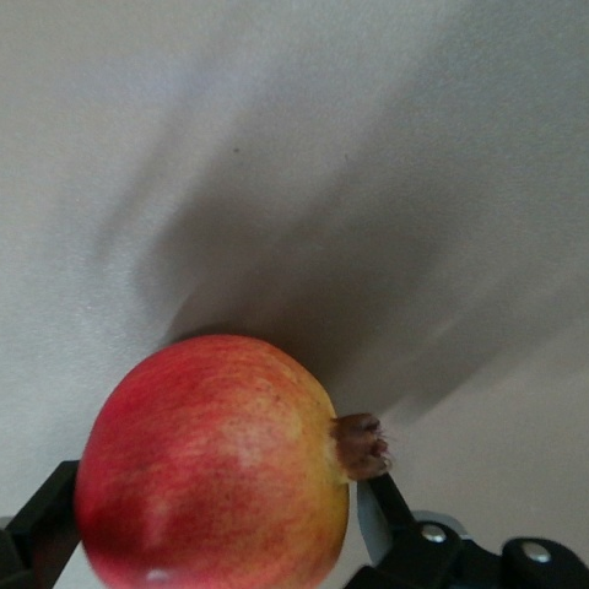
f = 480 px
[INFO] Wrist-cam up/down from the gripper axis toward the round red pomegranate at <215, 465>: up
